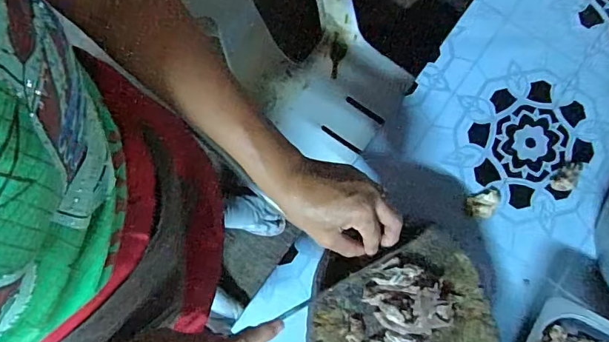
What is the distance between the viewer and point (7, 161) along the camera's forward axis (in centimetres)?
15.5

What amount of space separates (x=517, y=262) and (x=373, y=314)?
20.0 centimetres

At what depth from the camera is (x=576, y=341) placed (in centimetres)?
49.5

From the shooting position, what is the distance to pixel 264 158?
0.393 m

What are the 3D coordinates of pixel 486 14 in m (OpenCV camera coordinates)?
(0.240, -0.207, 0.597)

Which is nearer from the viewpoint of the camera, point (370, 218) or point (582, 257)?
point (370, 218)

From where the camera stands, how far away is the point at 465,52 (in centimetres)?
58.3

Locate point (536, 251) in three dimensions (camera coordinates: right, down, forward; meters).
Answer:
(0.274, 0.095, 0.533)

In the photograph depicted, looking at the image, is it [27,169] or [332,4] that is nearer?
[27,169]

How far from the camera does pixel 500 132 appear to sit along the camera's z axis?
0.563 meters

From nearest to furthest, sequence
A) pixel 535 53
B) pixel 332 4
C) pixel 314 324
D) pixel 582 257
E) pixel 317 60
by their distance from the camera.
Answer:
pixel 314 324
pixel 582 257
pixel 535 53
pixel 332 4
pixel 317 60

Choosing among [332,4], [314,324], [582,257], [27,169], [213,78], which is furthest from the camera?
[332,4]

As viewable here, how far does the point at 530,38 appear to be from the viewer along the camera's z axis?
0.592 metres

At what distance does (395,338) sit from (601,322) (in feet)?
0.692

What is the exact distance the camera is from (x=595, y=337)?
19.45 inches

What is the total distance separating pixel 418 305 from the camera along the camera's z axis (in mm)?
438

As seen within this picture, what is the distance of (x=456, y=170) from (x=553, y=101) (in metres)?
0.158

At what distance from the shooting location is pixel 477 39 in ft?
1.929

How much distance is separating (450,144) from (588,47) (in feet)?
0.752

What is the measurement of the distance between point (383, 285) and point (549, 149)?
0.282m

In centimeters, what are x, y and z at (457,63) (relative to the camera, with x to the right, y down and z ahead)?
(19.7, -13.9, 58.1)

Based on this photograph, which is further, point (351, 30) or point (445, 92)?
point (351, 30)

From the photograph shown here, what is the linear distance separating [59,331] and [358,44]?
753 mm
